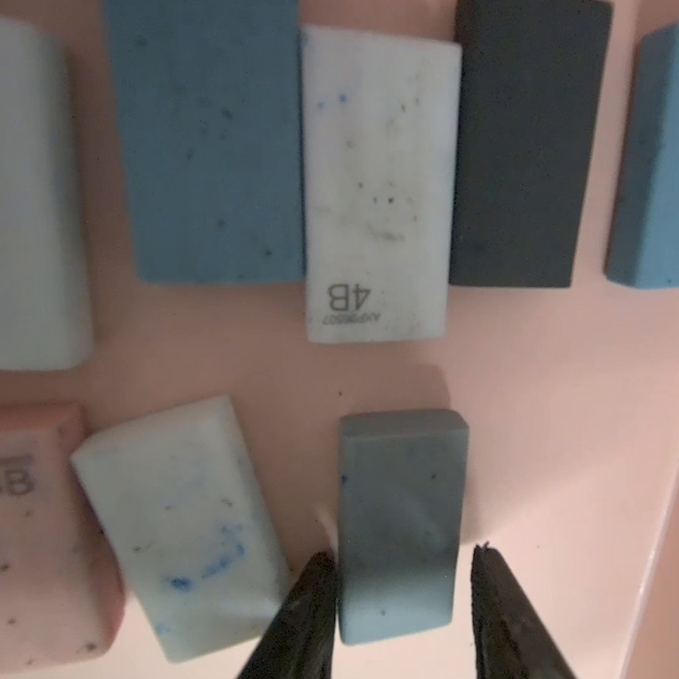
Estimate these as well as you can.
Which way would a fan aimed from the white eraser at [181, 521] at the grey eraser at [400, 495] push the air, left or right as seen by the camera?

right

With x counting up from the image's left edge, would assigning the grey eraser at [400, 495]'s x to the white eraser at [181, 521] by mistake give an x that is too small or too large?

too large

